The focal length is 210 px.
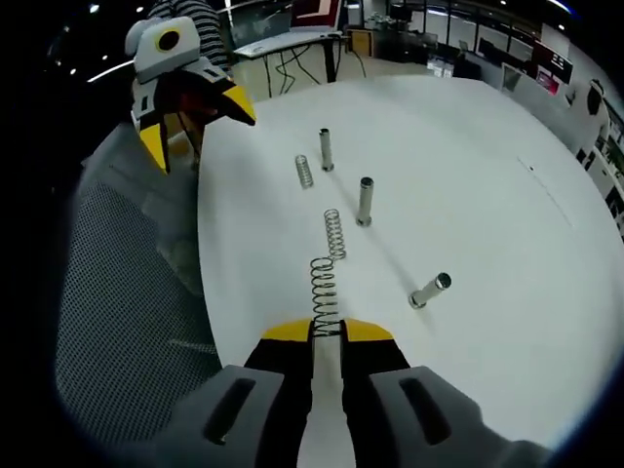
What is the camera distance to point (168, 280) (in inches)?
7.65

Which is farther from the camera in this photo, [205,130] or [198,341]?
[205,130]

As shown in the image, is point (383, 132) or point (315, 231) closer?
point (315, 231)

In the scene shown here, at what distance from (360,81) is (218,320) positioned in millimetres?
632

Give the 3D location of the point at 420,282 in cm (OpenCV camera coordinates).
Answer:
(9.4, 4.8, 17.3)

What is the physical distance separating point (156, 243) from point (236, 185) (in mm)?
139

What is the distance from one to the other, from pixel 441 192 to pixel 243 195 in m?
0.257

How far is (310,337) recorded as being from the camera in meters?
0.088

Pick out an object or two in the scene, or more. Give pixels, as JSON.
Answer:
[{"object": "coiled wire spring", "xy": [326, 284]}]

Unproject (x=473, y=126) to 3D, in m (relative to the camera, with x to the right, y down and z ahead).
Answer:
(0.342, -0.234, 0.322)

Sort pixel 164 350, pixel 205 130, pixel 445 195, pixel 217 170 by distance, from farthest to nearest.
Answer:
pixel 205 130, pixel 217 170, pixel 445 195, pixel 164 350

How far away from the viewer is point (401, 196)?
229 millimetres

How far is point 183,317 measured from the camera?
18.3 cm

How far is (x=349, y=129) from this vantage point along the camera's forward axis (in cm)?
31.8

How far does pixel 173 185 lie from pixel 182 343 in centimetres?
23.7

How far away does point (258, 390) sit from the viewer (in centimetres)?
4.7

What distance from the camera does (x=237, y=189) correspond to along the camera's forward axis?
0.874 feet

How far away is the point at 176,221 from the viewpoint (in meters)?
0.245
